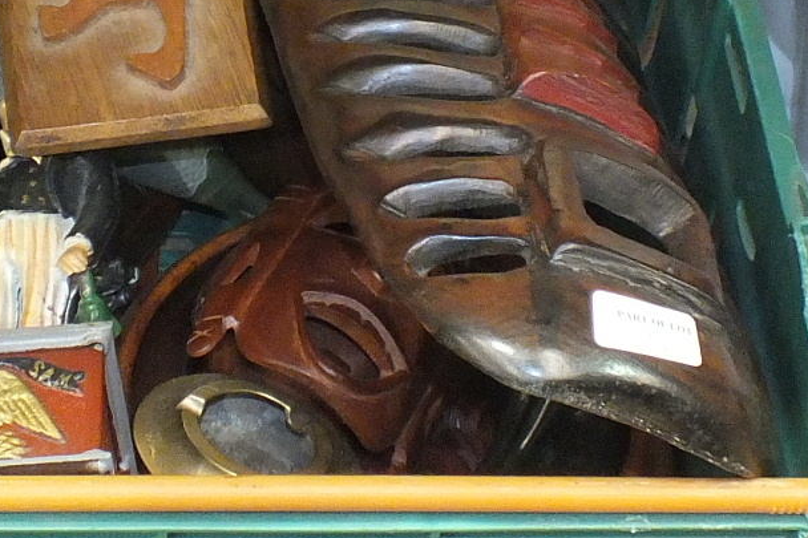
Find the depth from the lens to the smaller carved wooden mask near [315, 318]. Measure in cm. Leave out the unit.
132.3
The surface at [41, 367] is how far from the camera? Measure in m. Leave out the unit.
1.162
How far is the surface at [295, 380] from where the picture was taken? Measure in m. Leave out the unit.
1.267
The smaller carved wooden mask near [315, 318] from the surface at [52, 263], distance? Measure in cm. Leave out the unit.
15.3
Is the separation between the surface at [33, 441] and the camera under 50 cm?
No
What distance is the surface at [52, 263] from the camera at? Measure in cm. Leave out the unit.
125.2
